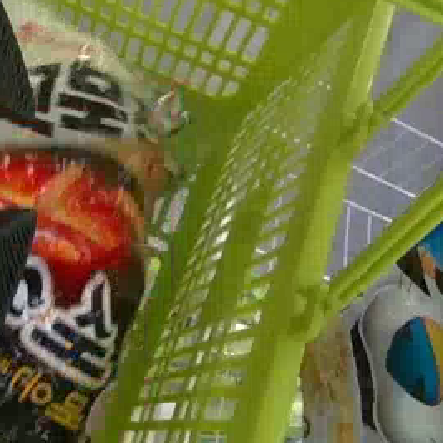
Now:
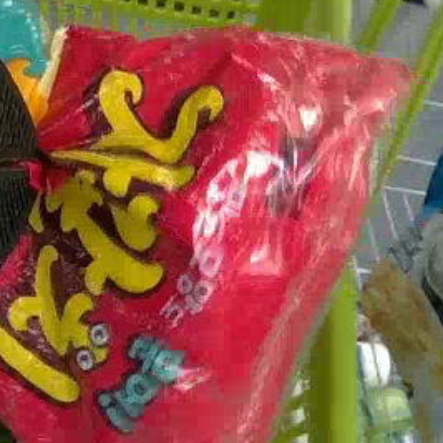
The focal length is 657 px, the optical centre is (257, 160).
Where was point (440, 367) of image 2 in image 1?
[343, 422]
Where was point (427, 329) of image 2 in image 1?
[342, 377]
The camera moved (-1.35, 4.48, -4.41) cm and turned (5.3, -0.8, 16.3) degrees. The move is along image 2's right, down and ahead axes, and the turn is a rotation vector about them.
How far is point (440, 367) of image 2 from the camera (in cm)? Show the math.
Match in image 1: (343, 422)
Lens distortion: small
With the camera's turn undone = (343, 422) rotated by (-5.3, 0.8, -16.3) degrees = (438, 457)
Disparity in y = 457 - 367 = 90 px
Pixels from centre = 457 - 160 = 297 px
Depth = (focal length * move down - pixels from centre * move ahead) / disparity = (657 * 4.48 - 297 * (-4.41)) / 90 = (2943.36 - (-1309.77)) / 90 = 4253.13 / 90 = 47.3 cm
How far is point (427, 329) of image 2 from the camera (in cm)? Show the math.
Match in image 1: (342, 377)
Lens distortion: small
With the camera's turn undone = (342, 377) rotated by (-5.3, 0.8, -16.3) degrees = (423, 411)
Disparity in y = 411 - 329 = 82 px
Pixels from centre = 411 - 160 = 251 px
Depth = (focal length * move down - pixels from centre * move ahead) / disparity = (657 * 4.48 - 251 * (-4.41)) / 82 = (2943.36 - (-1106.91)) / 82 = 4050.27 / 82 = 49.4 cm
